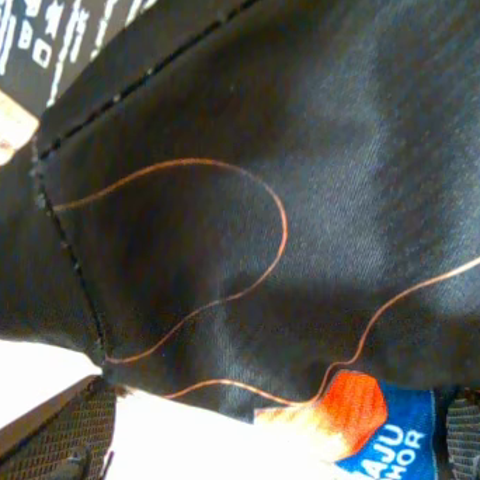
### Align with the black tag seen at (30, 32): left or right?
left

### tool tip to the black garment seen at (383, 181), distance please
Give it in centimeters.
5.1cm

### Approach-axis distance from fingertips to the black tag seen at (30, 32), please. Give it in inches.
0.2in

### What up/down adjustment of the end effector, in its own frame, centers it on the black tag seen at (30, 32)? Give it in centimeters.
7.0cm up

